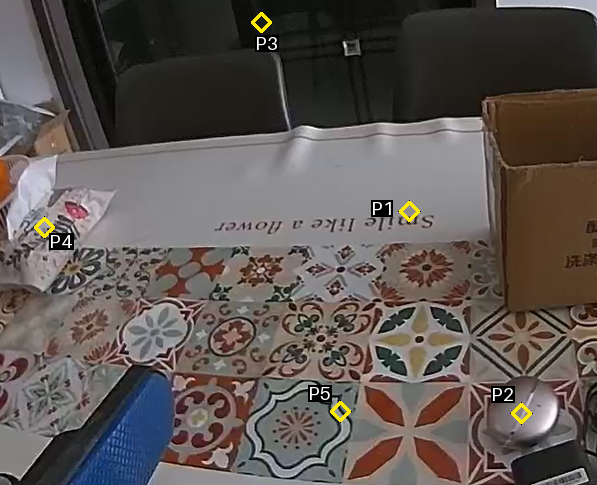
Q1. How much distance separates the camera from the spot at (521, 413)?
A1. Close to 37.8 cm.

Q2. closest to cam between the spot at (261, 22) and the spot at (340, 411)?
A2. That would be the spot at (340, 411).

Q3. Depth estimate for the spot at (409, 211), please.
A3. About 66.4 cm.

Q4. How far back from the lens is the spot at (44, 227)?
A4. 71.9 cm.

